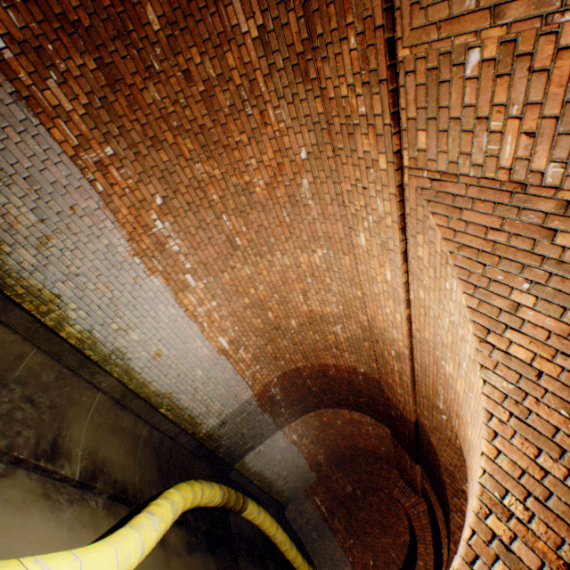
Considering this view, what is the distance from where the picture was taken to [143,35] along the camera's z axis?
3.05m

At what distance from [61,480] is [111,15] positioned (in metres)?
5.38

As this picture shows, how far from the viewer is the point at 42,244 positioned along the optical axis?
3.65m

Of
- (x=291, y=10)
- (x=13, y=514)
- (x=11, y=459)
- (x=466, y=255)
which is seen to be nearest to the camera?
(x=466, y=255)

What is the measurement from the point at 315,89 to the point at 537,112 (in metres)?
1.97

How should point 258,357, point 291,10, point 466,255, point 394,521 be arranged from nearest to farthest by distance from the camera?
1. point 466,255
2. point 291,10
3. point 258,357
4. point 394,521

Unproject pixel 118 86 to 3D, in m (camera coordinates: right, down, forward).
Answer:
(-1.91, -2.28, 3.28)

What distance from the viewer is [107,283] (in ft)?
13.9

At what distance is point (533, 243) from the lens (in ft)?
6.37

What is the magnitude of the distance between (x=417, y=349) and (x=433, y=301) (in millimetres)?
1381

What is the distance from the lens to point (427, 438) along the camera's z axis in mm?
5891

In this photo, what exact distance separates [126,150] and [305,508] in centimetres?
1268

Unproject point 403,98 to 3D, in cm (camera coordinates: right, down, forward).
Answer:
(93, -145, 222)

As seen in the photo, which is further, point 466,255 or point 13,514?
point 13,514

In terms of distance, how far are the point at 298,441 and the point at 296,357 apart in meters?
4.04

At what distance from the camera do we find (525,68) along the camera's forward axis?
1.55 metres

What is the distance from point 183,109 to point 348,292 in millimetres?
3560

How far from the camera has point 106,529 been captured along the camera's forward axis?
3.78 m

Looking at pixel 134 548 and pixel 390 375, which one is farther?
pixel 390 375

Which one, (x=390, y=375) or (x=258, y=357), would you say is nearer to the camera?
(x=390, y=375)

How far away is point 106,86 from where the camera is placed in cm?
325

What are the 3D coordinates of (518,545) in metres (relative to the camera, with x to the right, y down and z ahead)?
(1.52, 1.69, 1.85)

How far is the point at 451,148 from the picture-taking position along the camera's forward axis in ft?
6.99
